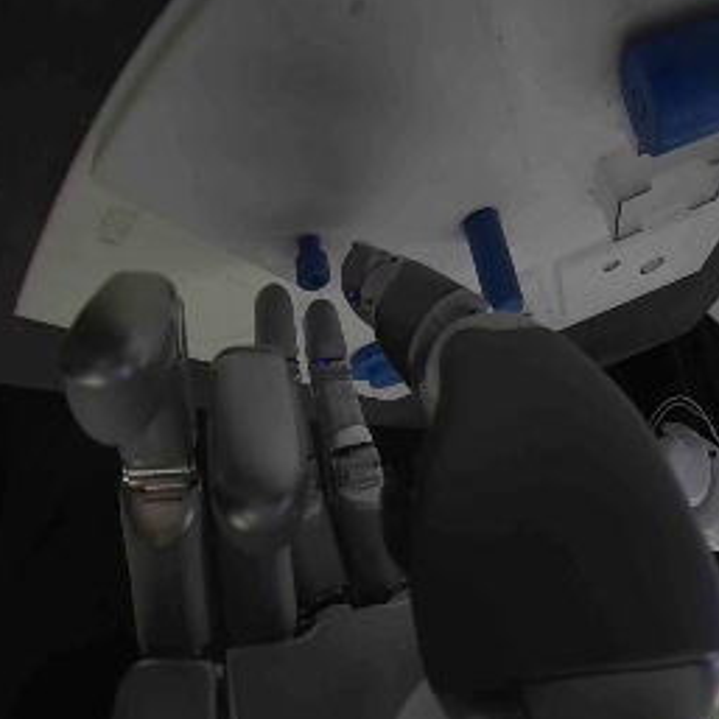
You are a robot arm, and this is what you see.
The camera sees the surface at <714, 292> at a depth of 38.0 cm.
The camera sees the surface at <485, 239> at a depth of 14.6 cm.
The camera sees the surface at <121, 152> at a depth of 9.3 cm.
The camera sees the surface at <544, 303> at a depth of 28.1 cm.
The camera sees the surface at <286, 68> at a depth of 8.7 cm.
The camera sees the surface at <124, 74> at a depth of 8.4 cm.
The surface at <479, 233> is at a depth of 14.7 cm.
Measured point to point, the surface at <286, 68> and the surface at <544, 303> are 25.9 cm apart.
